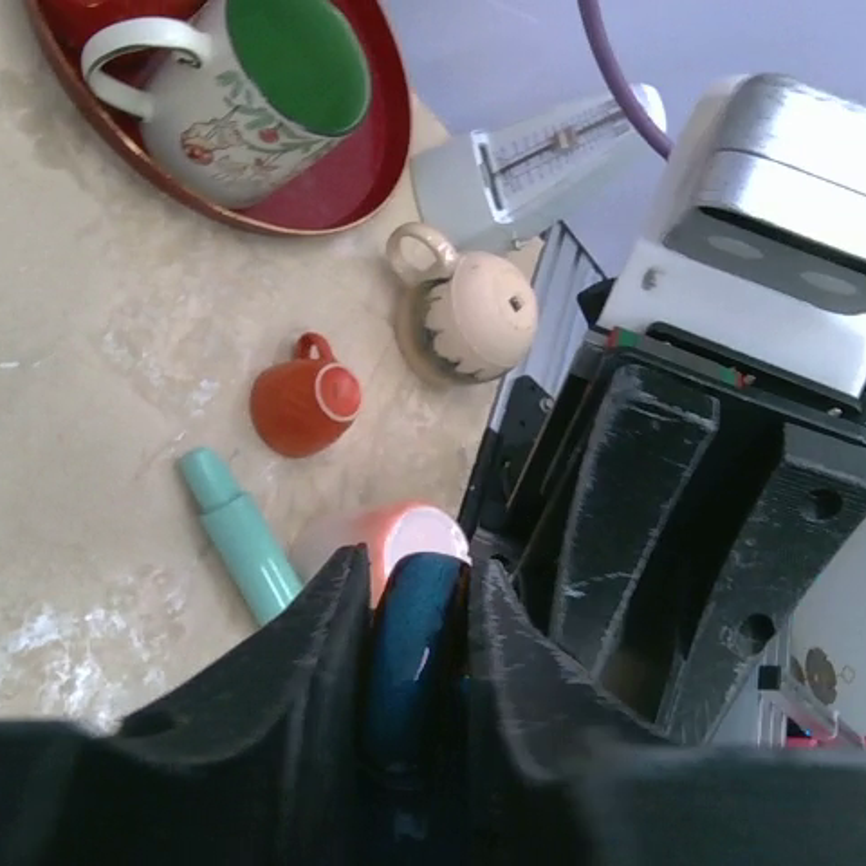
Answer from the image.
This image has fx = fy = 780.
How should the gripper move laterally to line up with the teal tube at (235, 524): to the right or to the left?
Left.
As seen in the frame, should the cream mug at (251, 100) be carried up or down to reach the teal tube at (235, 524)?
Down.
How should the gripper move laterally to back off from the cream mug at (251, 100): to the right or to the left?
Right.
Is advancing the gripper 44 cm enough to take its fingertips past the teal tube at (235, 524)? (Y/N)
Y.
